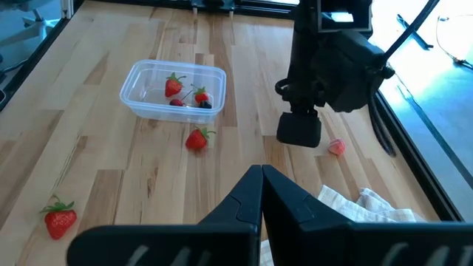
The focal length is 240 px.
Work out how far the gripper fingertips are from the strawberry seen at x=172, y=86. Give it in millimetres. Close to 404 millimetres.
